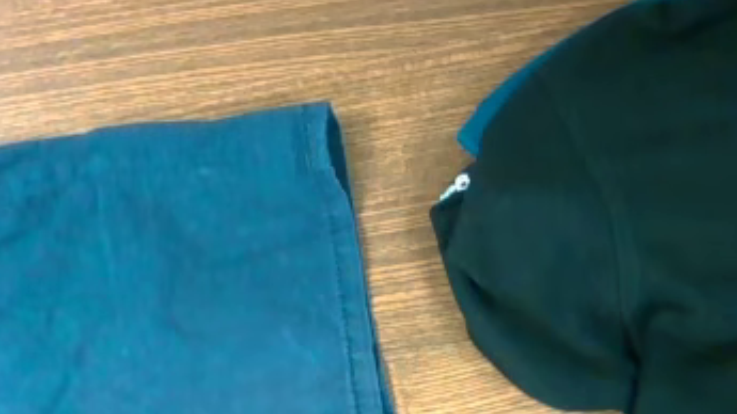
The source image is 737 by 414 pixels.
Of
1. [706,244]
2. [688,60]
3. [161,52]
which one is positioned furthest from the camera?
[161,52]

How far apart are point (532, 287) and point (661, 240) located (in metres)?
0.06

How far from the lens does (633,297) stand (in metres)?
0.29

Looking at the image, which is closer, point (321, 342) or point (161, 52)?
point (321, 342)

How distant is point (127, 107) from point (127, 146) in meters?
0.02

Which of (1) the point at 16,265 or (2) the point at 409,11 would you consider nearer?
(1) the point at 16,265

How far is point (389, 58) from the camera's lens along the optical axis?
13.77 inches

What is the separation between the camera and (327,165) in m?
0.33

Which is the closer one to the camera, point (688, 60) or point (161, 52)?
point (688, 60)

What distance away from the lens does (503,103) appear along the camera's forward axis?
1.060 feet

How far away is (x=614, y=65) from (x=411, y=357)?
16.6 centimetres

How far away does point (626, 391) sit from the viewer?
0.28 meters

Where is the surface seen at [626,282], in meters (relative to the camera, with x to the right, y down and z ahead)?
(0.112, 0.033, 0.296)

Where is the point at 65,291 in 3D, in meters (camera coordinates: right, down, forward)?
(-0.138, 0.039, 0.315)

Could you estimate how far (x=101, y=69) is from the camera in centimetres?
34.9

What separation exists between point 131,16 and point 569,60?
8.58 inches

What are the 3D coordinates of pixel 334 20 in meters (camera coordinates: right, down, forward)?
(-0.017, -0.094, 0.356)

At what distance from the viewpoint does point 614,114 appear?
1.044 feet

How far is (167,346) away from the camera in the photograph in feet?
1.01

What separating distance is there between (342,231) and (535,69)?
0.12 metres

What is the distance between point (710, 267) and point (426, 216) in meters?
0.13

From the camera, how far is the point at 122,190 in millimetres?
328

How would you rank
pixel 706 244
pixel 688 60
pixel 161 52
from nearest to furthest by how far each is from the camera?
1. pixel 706 244
2. pixel 688 60
3. pixel 161 52
